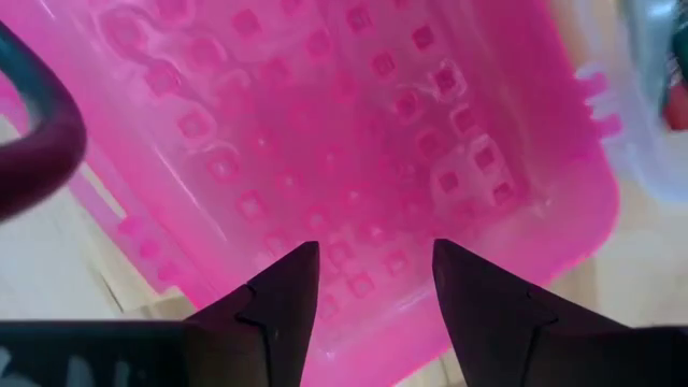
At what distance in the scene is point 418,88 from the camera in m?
0.124

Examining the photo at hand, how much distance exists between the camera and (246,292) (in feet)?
0.232

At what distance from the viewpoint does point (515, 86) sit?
127 mm

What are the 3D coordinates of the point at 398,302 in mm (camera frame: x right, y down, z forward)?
(22, 45, 147)

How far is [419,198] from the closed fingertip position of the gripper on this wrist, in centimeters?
3.7

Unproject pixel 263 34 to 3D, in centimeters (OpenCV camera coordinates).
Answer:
(-2.8, -5.4, 11.6)

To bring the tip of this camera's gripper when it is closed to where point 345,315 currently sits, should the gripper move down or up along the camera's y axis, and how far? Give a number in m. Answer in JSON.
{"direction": "down", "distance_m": 0.031}

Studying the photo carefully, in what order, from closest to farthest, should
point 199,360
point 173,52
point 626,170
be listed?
point 199,360, point 173,52, point 626,170

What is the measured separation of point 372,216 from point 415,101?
0.046 m

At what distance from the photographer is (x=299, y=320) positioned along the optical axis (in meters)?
0.081

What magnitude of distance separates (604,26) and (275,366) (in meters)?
0.153

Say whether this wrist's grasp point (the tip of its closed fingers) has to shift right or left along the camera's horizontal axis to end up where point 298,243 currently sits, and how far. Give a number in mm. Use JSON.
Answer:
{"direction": "left", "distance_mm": 29}

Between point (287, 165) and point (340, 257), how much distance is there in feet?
0.138

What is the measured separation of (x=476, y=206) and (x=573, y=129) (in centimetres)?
4.7

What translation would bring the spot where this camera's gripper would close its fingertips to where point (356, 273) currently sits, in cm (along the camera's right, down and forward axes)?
(-0.6, 1.2, 3.2)

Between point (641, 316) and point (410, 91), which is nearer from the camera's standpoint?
point (410, 91)

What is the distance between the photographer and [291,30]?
116 millimetres

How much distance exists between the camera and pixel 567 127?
0.437 ft

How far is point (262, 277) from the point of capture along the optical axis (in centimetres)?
7.8

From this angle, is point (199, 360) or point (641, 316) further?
point (641, 316)

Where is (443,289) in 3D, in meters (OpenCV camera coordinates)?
(0.027, 0.025, 0.096)

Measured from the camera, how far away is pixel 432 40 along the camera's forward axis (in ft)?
0.395

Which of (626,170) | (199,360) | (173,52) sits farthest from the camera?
(626,170)

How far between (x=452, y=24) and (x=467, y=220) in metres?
0.074

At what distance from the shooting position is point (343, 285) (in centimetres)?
14.3

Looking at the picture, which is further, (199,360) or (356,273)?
(356,273)

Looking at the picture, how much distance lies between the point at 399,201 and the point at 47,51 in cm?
13.2
